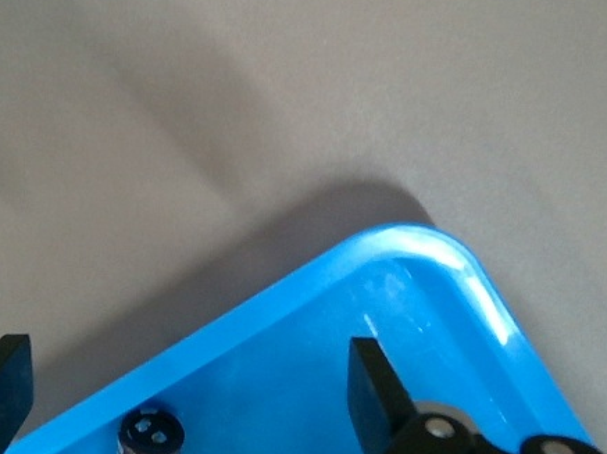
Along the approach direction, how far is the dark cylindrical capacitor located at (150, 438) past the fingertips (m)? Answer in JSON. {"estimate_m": 0.065}
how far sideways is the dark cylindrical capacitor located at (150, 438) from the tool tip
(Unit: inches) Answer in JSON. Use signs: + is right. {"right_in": -0.9}
